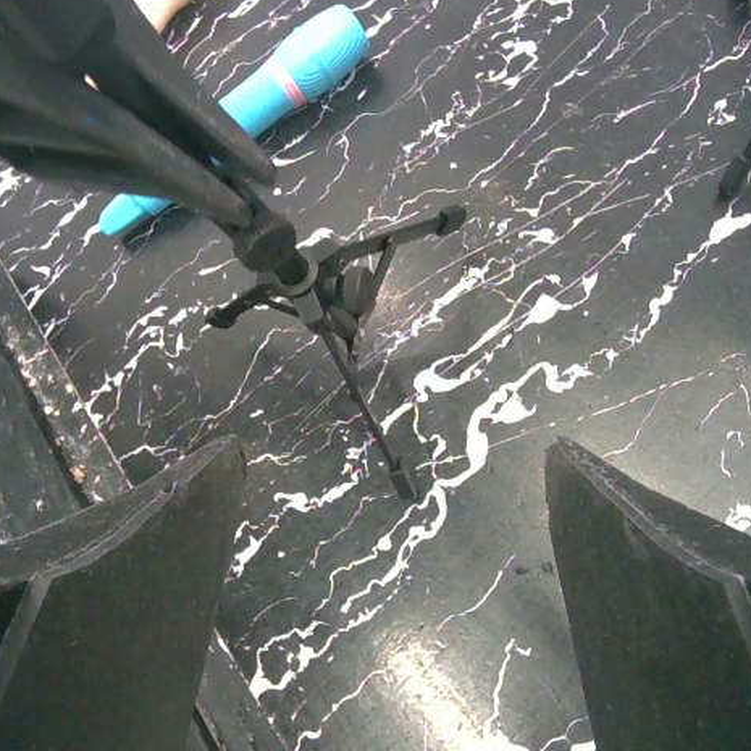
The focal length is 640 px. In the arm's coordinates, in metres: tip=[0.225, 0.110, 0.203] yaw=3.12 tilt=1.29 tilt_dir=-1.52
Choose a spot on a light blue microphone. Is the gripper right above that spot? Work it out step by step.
Light blue microphone: pixel (323, 49)
Going straight down, the gripper lands at: (497, 558)
Error right in the picture ~ -0.092 m
Error up in the picture ~ 0.337 m
Picture right, in the arm's axes = (cos(yaw), sin(yaw)) = (cos(3.12), sin(3.12)) = (-1.000, 0.022)
Picture up, in the arm's axes = (-sin(yaw), cos(yaw)) = (-0.022, -1.000)
Move = error right * picture right + error up * picture up = -0.092 * (-1.000, 0.022) + 0.337 * (-0.022, -1.000) = (0.085, -0.339) m
Target = tip + move = (0.225, 0.110) + (0.085, -0.339) = (0.310, -0.229) m
Distance to move = sqrt(0.085**2 + (-0.339)**2) = 0.349 m
Lined up (within 0.02 m)? 0.349 >= 0.02, so no
